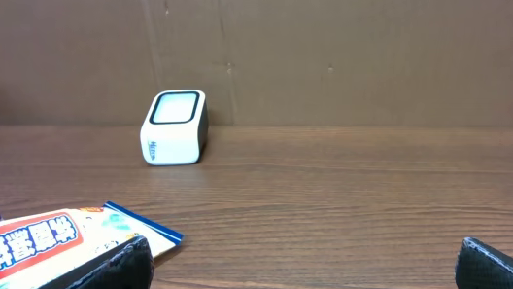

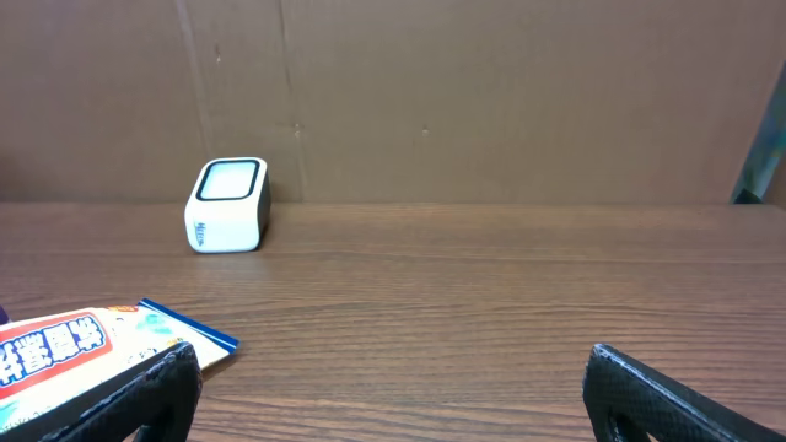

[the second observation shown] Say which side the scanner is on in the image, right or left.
left
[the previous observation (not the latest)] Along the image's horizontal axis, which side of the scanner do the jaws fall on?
right
